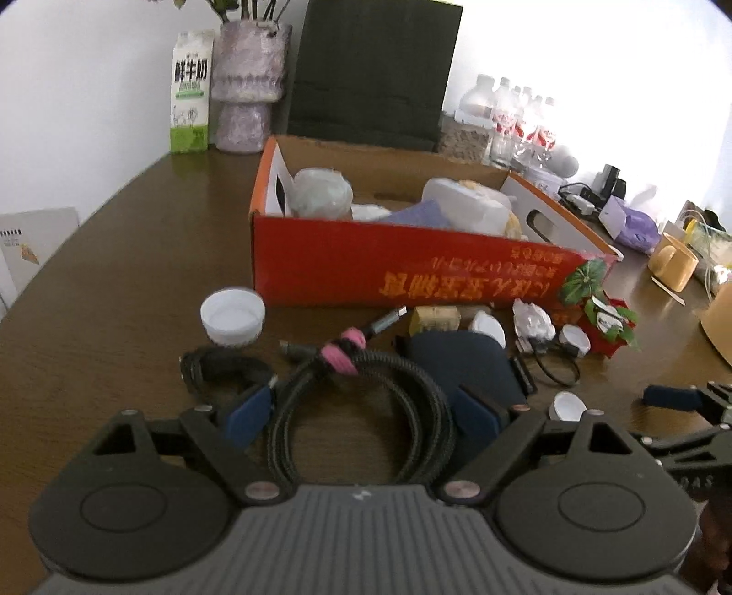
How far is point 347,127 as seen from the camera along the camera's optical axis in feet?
1.70

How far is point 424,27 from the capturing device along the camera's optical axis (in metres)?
0.41

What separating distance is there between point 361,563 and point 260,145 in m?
0.61

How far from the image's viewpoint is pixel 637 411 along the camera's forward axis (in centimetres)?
20.6

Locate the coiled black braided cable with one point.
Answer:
[362,403]

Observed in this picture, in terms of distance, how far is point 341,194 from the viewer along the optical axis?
0.30 m

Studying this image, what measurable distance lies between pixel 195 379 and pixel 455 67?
70.4 cm

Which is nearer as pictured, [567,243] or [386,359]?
[386,359]

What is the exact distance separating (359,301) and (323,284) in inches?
1.18

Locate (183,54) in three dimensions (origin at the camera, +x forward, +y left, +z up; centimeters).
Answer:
(39.7, 30.2, 42.3)

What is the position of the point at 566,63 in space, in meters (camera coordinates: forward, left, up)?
(0.523, -0.460, 0.548)

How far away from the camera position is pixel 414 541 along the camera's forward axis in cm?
4.5

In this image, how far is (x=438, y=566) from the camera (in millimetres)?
39

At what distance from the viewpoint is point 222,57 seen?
16.19 inches

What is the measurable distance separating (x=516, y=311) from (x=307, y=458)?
0.20 metres

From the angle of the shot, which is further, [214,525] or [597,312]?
[597,312]

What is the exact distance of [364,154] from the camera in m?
0.39

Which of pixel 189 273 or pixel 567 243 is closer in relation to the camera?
pixel 189 273
